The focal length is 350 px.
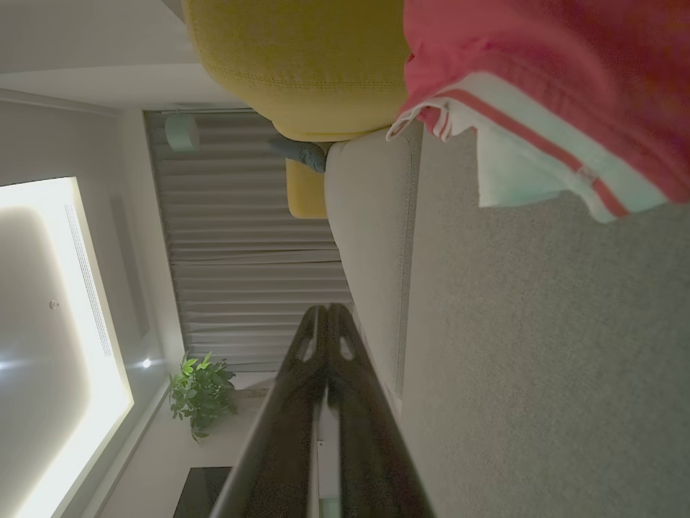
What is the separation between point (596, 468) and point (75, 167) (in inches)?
133.33

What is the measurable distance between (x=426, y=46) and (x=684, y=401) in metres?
0.18

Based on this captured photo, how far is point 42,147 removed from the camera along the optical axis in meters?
2.30

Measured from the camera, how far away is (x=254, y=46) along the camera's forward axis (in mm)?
475

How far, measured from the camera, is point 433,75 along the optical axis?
0.18 metres

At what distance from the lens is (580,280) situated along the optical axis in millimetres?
161

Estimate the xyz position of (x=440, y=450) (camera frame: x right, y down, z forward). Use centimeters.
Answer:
(8.8, 17.5, 31.5)

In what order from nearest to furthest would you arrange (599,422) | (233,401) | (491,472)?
(599,422) → (491,472) → (233,401)

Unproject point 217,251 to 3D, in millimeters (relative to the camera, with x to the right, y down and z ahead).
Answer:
(-1353, -78, 3706)

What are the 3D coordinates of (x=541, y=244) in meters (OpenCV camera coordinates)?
(0.099, -0.007, 0.185)

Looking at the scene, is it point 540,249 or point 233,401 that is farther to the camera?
point 233,401

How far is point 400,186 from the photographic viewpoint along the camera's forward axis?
0.64 meters

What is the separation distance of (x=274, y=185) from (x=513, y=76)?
3.62 meters

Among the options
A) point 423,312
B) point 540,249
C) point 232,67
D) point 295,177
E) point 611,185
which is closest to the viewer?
point 611,185

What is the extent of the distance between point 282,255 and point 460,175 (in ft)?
11.86

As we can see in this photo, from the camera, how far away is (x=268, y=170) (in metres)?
3.54

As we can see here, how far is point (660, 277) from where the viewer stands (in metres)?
0.13

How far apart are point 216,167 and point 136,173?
2.426 ft

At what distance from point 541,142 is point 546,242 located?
0.280 feet

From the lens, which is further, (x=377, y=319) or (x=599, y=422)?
(x=377, y=319)

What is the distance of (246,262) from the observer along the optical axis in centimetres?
378.3

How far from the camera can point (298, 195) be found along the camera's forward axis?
281.1 cm

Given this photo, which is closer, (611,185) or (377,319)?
(611,185)
